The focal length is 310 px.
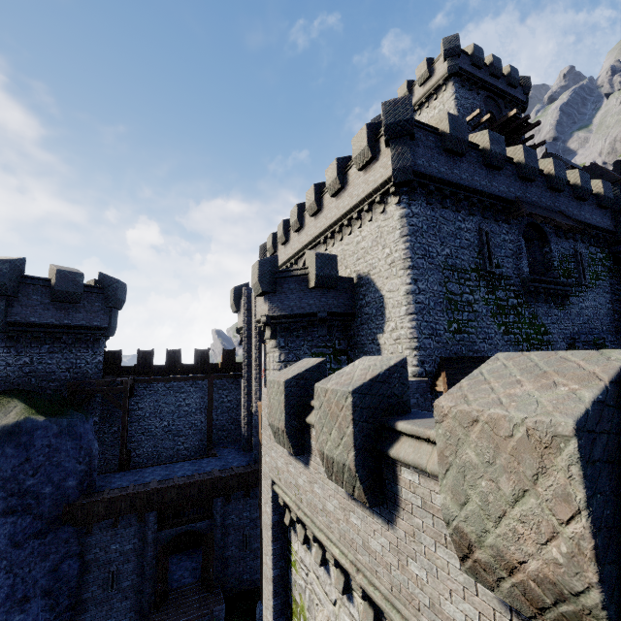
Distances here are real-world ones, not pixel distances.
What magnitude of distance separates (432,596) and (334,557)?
3.07 m

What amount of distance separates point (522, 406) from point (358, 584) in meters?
5.11

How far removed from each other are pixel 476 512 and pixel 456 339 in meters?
12.6

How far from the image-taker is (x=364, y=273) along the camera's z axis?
16859 millimetres

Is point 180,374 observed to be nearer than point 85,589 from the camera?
No

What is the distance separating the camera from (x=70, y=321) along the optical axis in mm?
18094

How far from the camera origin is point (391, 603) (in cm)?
457

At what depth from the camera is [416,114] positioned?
3075cm

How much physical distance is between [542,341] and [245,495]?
18278mm

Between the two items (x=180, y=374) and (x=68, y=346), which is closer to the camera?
(x=68, y=346)

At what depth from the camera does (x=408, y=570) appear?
4.38 m

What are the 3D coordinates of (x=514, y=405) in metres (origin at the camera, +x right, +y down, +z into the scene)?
(1.83, 0.85, 2.78)

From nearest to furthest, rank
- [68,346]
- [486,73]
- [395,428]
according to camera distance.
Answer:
[395,428], [68,346], [486,73]

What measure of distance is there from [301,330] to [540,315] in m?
13.6

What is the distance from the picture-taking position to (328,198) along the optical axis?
2012 cm

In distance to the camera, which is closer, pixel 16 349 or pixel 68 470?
pixel 68 470

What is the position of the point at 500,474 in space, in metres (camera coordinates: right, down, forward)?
(1.67, 1.45, 2.74)

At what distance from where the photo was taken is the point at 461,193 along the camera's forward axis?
15594 millimetres

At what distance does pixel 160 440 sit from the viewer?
21.5 meters

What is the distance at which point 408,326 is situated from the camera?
13.8 meters

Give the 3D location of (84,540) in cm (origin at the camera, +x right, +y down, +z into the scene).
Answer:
(-994, 1015, 1368)

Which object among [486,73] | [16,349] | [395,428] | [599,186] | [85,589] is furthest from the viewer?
[486,73]

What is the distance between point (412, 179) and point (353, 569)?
46.1 feet
